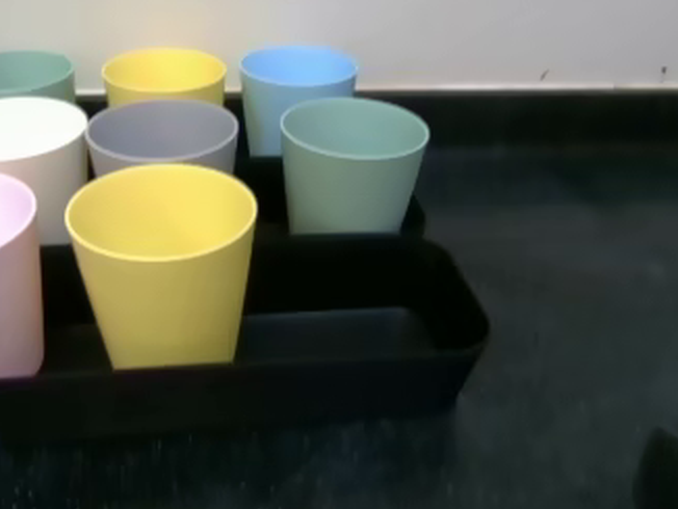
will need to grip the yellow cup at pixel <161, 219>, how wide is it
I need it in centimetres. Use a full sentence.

For the yellow cup at pixel <161, 219>, the width is 6.2 centimetres.

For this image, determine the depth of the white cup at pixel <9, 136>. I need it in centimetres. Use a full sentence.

The white cup at pixel <9, 136> lies at roughly 35.4 centimetres from the camera.

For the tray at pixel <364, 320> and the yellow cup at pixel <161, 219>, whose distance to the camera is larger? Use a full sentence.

In terms of distance to the camera, between the tray at pixel <364, 320> and the yellow cup at pixel <161, 219> the larger belongs to the tray.

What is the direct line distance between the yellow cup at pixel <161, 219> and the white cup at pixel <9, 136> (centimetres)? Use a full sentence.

Measured point to point, the yellow cup at pixel <161, 219> and the white cup at pixel <9, 136> are 11.7 centimetres apart.

